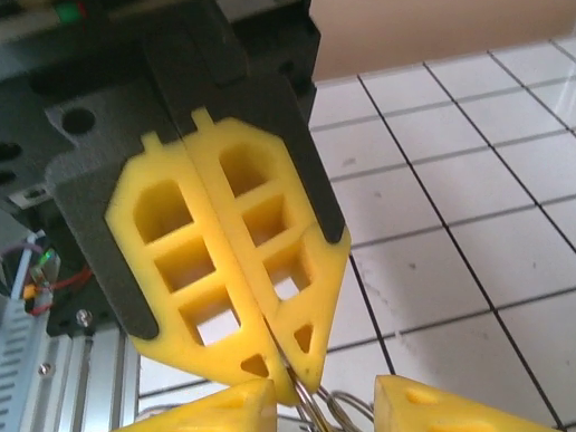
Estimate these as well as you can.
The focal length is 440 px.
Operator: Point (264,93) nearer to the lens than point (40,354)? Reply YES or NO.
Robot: YES
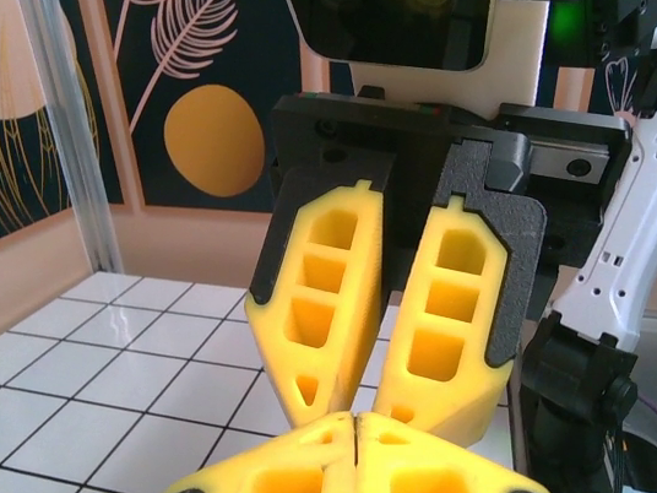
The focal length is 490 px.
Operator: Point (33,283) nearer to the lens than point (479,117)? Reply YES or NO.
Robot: NO
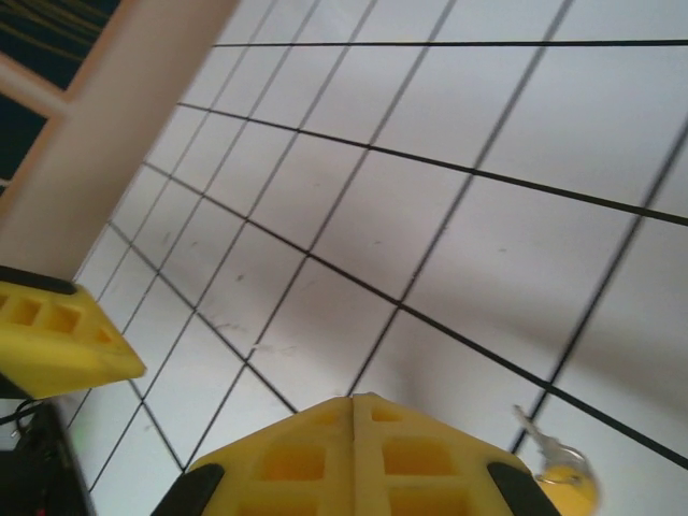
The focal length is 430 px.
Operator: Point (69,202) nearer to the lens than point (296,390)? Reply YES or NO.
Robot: NO
